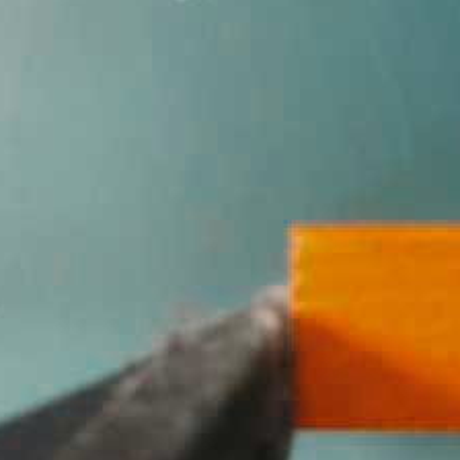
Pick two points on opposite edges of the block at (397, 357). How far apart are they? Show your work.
Real size ≈ 2.4 cm
Edges: (397, 226), (397, 432)
Size in pixels = 432 − 226 = 206 px
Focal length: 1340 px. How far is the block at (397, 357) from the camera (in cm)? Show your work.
Depth = focal length × real size ÷ size in pixels = 1340 × 2.4 ÷ 206 = 15.6 cm
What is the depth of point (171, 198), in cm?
17.9
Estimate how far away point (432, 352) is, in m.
0.153
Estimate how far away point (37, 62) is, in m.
0.179
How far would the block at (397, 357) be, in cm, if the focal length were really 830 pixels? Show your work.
Depth = focal length × real size ÷ size in pixels = 830 × 2.4 ÷ 206 = 9.7 cm
